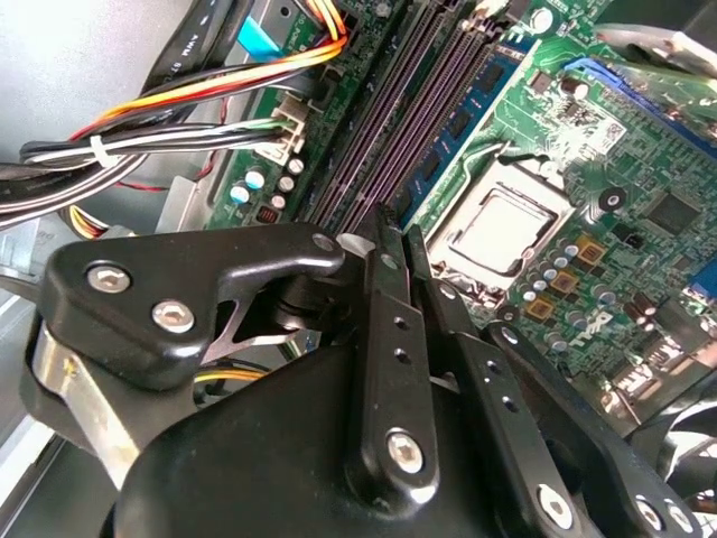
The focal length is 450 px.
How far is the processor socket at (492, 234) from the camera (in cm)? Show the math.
Real size ~ 5.5 cm
Endpoints: (462, 274), (539, 176)
Apparent size = sqrt((539 - 462)**2 + (274 - 176)**2) = 125 px
Distance from the camera = focal length * real size / apparent size = 450 * 5.5 / 125 = 19.8 cm
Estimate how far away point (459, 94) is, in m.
0.169
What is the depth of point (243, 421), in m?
0.066
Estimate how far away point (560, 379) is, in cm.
11.2
